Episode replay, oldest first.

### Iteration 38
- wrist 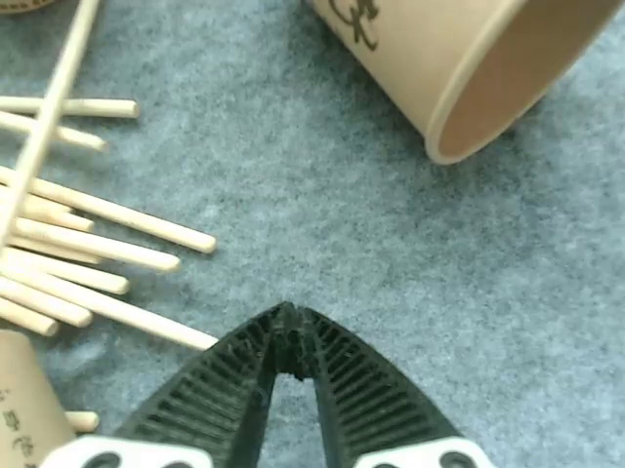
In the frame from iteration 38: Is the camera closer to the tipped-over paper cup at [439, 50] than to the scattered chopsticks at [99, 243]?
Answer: Yep

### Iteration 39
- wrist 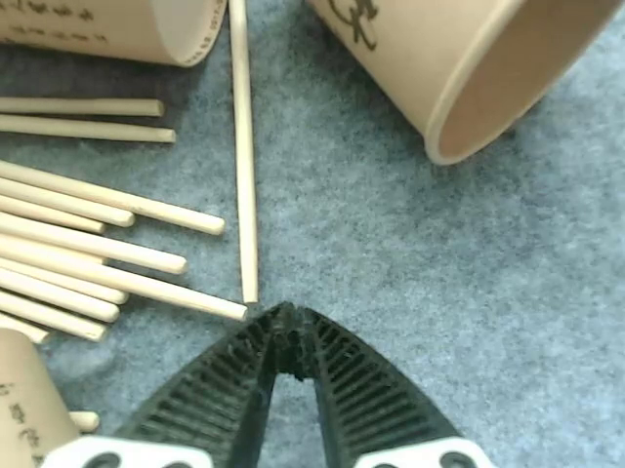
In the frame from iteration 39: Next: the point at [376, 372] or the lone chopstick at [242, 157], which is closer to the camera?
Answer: The point at [376, 372]
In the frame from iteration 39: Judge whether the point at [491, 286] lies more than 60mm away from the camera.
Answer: Yep
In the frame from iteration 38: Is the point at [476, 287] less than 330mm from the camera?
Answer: Yep
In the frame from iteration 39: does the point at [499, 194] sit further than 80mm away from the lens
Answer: Yep
